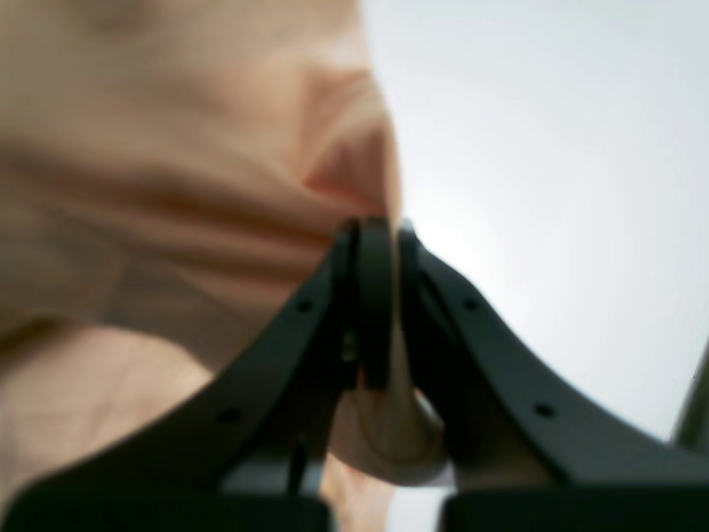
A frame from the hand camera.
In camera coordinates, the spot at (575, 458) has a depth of 0.048 meters.
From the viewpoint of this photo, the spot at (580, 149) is 0.213 meters away.
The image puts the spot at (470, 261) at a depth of 0.214 meters.
